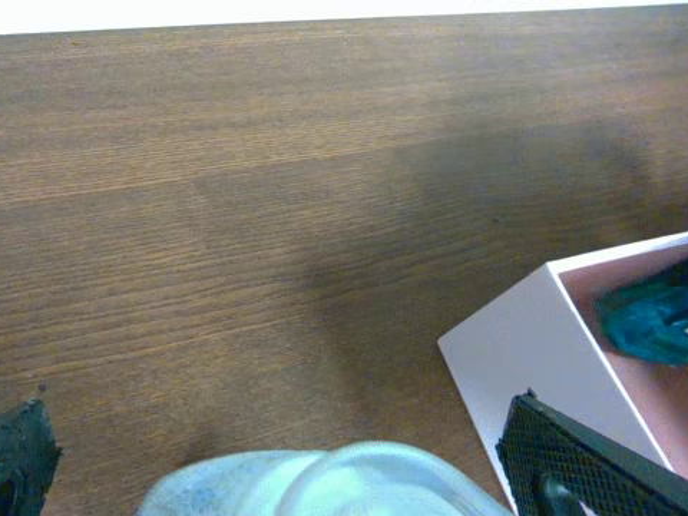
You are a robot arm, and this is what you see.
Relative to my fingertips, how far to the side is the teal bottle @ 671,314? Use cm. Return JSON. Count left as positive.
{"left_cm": -21.3}
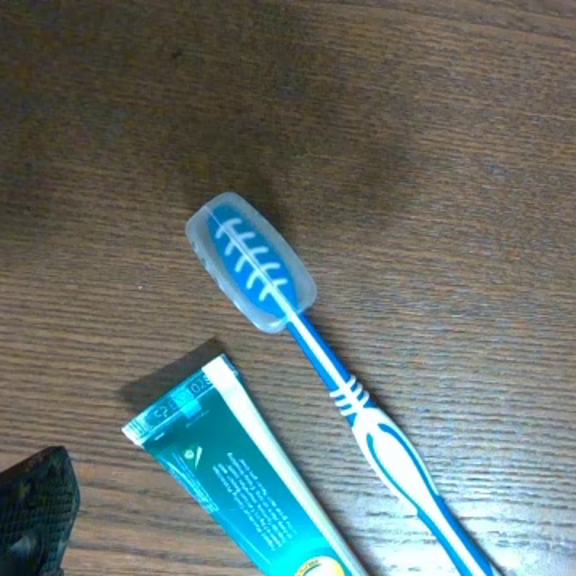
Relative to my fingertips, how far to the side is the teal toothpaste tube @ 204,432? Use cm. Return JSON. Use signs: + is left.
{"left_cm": 3.4}
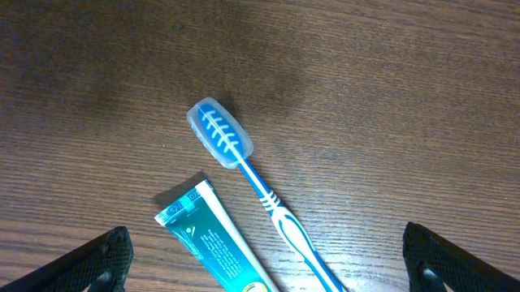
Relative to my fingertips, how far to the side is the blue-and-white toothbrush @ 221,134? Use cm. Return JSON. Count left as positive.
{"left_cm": 1.8}
